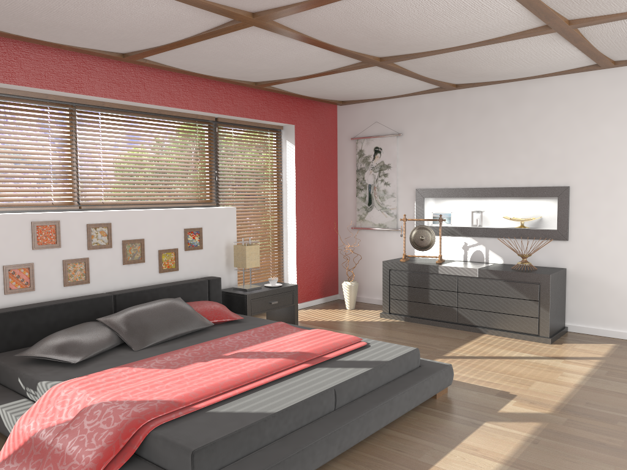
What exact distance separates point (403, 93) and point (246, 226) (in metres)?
2.17

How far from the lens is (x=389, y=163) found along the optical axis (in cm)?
626

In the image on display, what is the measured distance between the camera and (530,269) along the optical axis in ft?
16.4

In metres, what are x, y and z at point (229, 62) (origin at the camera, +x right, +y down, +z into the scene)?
(-0.64, -1.32, 4.13)

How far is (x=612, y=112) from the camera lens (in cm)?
480

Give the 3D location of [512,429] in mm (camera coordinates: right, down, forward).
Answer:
(1107, 1080, 3016)

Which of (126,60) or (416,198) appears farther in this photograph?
(416,198)

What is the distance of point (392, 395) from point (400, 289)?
2665 millimetres

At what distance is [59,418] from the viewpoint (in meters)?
2.59

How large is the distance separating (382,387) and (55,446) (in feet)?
5.65

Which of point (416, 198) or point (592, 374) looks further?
point (416, 198)

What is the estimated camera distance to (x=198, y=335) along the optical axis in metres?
3.90

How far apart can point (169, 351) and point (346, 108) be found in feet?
13.4

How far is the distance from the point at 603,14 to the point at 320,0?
1.75 meters

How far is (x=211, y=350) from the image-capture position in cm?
342

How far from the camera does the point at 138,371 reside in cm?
302

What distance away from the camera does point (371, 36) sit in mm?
3504

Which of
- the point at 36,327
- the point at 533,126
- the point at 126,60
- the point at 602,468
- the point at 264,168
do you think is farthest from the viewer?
the point at 264,168

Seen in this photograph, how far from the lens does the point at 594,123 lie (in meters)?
4.90

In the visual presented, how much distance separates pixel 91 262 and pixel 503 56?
3.51 m

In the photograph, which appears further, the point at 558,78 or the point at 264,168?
the point at 264,168

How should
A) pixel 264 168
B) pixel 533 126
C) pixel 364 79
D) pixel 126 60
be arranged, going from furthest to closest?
1. pixel 264 168
2. pixel 533 126
3. pixel 364 79
4. pixel 126 60

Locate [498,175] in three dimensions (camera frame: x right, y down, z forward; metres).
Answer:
(1.87, -0.60, 5.48)
